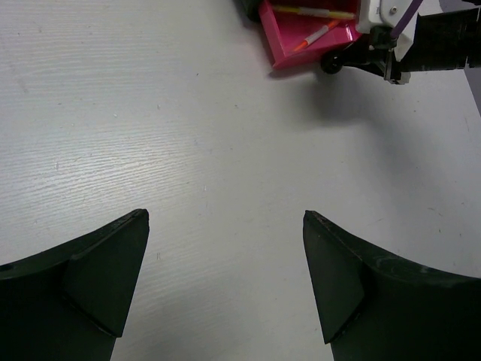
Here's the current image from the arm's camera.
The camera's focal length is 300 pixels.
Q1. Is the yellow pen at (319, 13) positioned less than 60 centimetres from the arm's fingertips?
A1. yep

